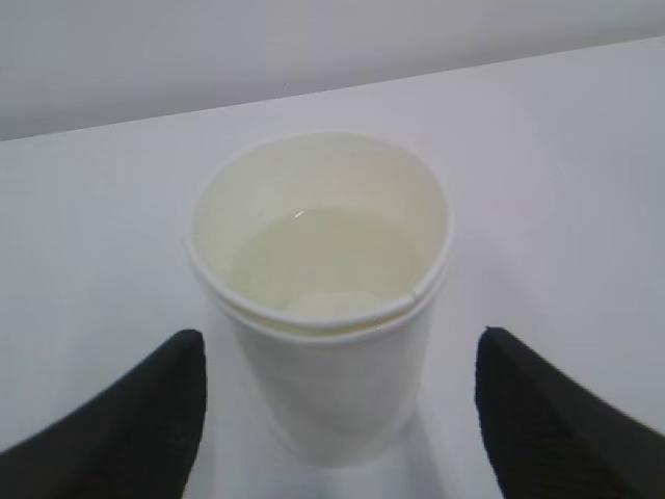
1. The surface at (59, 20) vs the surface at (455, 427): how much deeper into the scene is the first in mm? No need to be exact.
151 mm.
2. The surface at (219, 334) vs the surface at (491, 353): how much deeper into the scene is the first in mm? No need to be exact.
106 mm.
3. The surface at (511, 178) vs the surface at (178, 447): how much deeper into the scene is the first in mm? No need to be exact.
179 mm.
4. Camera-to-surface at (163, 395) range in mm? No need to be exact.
95 mm.
